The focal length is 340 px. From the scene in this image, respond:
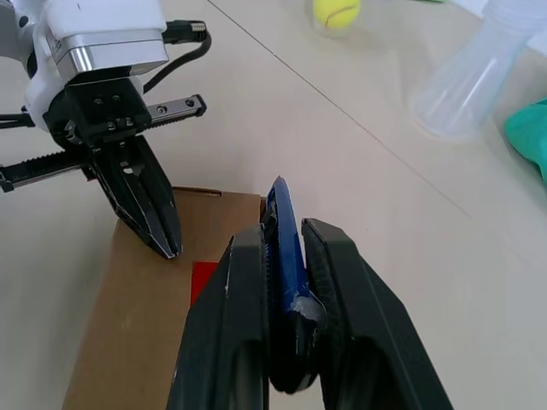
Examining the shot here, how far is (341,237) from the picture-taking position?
7.7 centimetres

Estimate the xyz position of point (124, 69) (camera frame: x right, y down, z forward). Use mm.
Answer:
(-64, -60, 147)

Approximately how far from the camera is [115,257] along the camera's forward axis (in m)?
0.19

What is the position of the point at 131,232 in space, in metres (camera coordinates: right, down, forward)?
(-0.081, 0.017, 0.196)

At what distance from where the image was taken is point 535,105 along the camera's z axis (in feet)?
1.25

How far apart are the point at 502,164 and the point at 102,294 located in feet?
1.33

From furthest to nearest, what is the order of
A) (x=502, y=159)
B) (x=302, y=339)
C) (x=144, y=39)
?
(x=502, y=159) → (x=144, y=39) → (x=302, y=339)

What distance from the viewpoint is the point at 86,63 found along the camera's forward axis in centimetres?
13.2

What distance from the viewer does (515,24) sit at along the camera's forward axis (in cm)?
29.6

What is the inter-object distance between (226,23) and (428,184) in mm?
326

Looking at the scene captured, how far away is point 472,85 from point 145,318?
1.242 ft

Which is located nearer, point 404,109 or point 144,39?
point 144,39

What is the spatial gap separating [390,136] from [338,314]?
34.6cm

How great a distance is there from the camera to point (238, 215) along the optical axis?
0.699 feet

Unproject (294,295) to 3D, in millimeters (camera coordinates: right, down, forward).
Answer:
(5, 18, 65)

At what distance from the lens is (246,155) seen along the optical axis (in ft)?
1.05

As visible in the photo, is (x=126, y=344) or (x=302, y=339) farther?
(x=126, y=344)

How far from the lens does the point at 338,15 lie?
437 mm

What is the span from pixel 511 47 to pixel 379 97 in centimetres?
13.3

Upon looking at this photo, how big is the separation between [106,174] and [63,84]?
0.157ft

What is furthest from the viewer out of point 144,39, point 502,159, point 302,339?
point 502,159

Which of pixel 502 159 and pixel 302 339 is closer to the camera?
pixel 302 339

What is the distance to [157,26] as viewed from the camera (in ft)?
0.47
